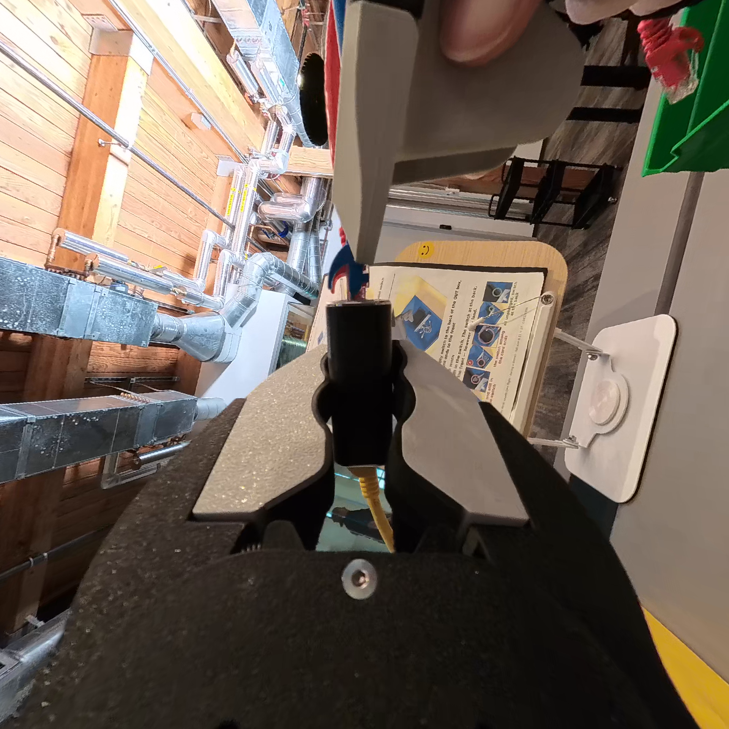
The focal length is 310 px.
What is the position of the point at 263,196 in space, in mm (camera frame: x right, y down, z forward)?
(-1180, -1962, 3580)

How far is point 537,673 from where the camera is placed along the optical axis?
40mm

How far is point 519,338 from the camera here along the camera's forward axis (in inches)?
14.40

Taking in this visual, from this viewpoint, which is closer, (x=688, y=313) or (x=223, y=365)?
(x=688, y=313)

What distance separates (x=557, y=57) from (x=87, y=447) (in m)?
2.440

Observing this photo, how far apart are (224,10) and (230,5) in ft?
0.198

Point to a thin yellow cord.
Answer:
(374,501)

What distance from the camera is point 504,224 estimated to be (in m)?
3.867

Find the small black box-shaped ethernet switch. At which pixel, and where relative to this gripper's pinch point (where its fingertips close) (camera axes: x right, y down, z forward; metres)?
[360, 388], offset (0.000, 0.017, -0.042)

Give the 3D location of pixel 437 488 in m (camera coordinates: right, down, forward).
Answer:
(0.016, 0.027, 0.068)

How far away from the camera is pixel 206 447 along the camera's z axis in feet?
0.251

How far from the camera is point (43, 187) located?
188.1 centimetres

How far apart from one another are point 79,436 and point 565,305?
11.212ft

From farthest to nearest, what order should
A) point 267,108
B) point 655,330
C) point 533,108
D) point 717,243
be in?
point 267,108 > point 655,330 > point 717,243 > point 533,108

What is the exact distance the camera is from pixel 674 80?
0.277ft

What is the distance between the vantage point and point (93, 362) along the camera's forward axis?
2384mm

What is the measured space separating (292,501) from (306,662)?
28 mm

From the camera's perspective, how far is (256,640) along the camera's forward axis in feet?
0.140

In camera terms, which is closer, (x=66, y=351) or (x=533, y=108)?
(x=533, y=108)
